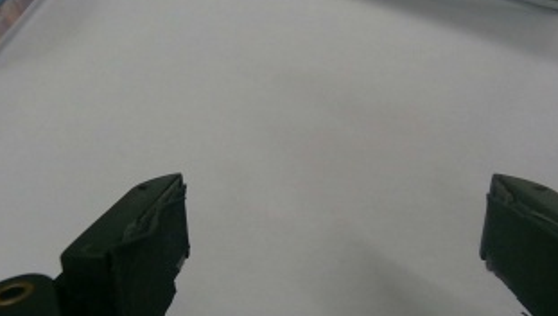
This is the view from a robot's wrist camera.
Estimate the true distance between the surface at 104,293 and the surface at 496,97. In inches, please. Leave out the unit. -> 6.9
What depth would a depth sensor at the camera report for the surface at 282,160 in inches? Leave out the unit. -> 6.8
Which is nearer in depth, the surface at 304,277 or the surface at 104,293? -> surface at 104,293
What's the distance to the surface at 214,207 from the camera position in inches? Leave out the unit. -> 6.5
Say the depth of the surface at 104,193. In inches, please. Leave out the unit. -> 6.9
